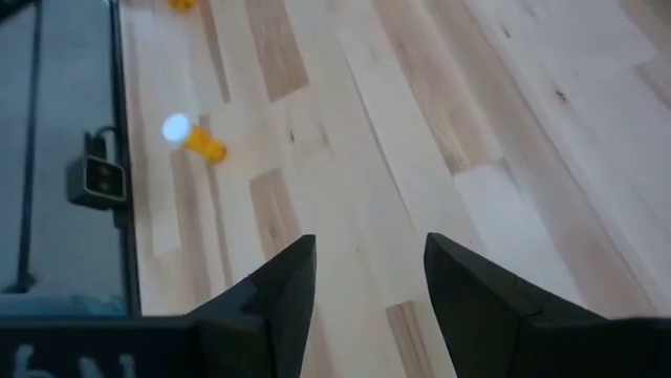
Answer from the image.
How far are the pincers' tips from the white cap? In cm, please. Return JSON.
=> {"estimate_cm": 26.1}
